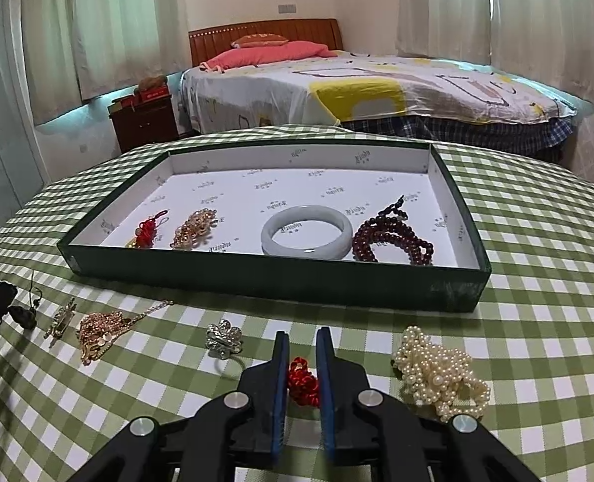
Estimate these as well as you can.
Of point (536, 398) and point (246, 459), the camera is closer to point (246, 459).
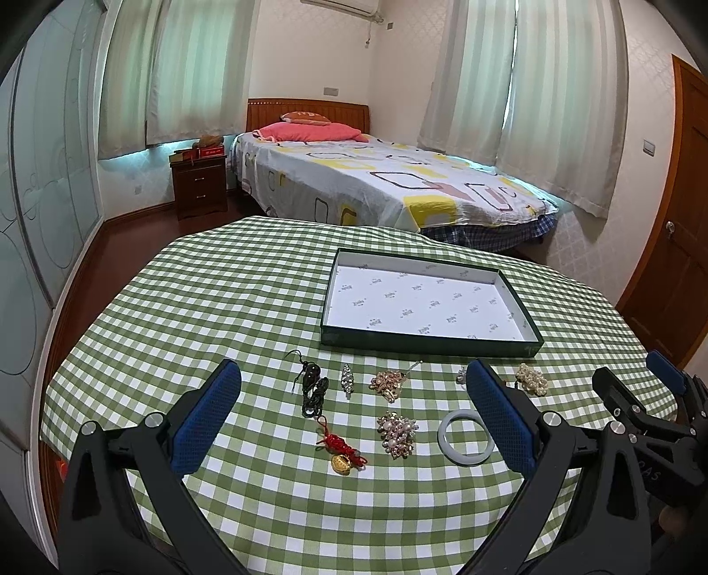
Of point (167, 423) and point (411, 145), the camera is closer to point (167, 423).
